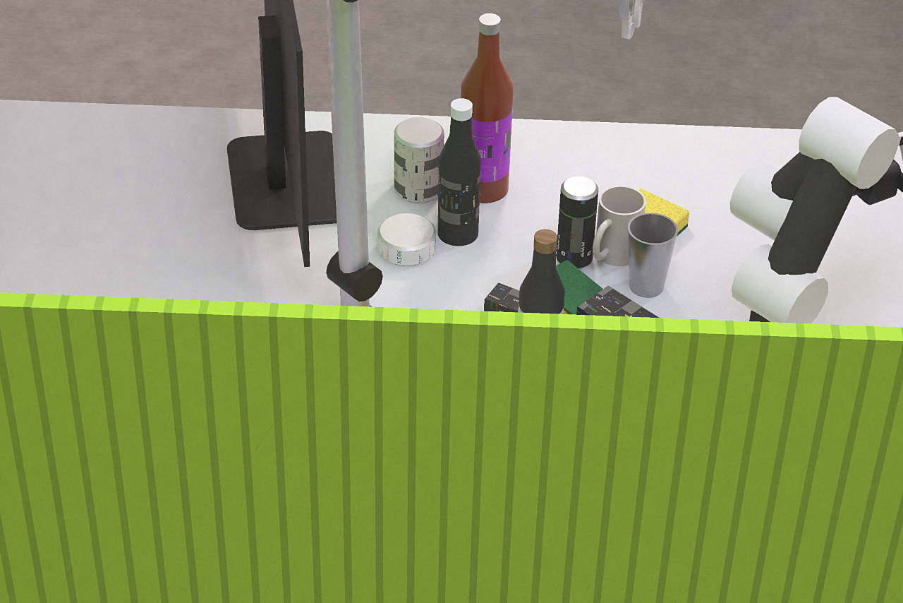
Can you tell me whether the surface at (x=875, y=527) or the can near (x=417, y=159) is closer to the camera?
A. the can near (x=417, y=159)
B. the surface at (x=875, y=527)
Answer: B
Can you tell me whether the surface at (x=474, y=377) or the bottle near (x=490, y=110) is closer to the camera?
A. the bottle near (x=490, y=110)
B. the surface at (x=474, y=377)
Answer: B
Find the depth of the surface at (x=345, y=255).
A. 270 cm
B. 175 cm
C. 418 cm
Answer: A
How far does the surface at (x=328, y=196) lie from the point of view of this shot?
A. 303 cm
B. 523 cm
Answer: A
What's the range from the camera to the surface at (x=650, y=216)?
A. 530 cm
B. 286 cm
Answer: B
How far from the bottle near (x=490, y=110) is the can near (x=417, y=159)?
A. 23 cm
B. 13 cm
Answer: B
From where this photo was taken, how far away is the surface at (x=574, y=280)?
A. 621 cm
B. 286 cm
Answer: B
